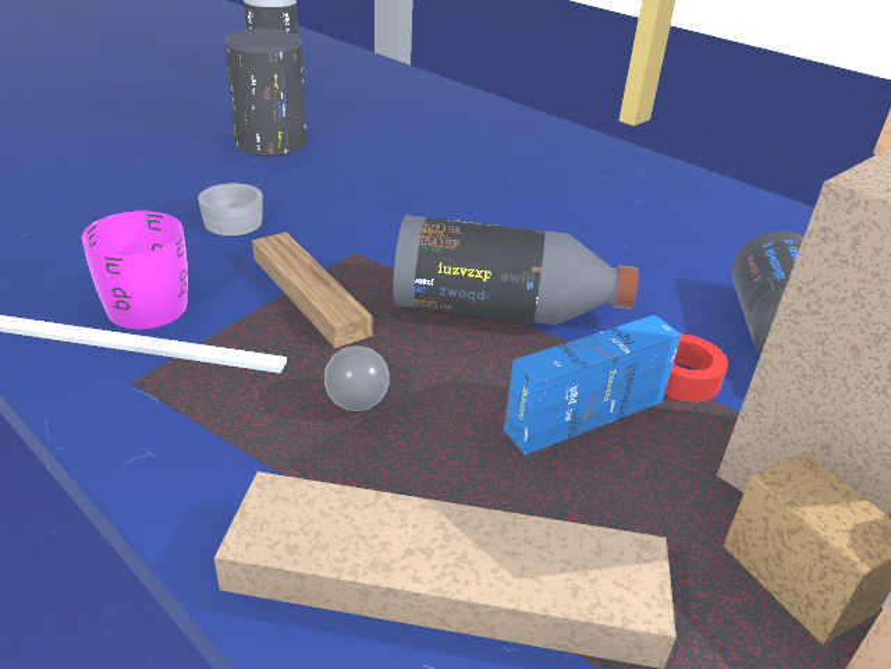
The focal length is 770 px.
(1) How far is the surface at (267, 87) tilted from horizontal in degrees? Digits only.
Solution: 90
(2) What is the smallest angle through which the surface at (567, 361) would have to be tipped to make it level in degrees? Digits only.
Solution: 0
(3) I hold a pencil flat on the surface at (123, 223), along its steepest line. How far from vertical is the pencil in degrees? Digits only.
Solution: 1
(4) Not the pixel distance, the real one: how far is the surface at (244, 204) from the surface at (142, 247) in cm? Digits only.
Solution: 13.9
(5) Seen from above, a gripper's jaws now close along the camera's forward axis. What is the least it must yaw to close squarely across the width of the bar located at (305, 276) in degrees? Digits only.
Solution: 56
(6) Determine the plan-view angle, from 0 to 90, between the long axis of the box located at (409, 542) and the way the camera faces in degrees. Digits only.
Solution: 83
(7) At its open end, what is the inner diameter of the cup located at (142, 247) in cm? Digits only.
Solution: 6.2
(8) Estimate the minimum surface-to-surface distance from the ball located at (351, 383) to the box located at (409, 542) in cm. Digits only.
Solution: 7.2
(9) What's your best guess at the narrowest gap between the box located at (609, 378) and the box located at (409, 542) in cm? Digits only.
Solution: 6.8
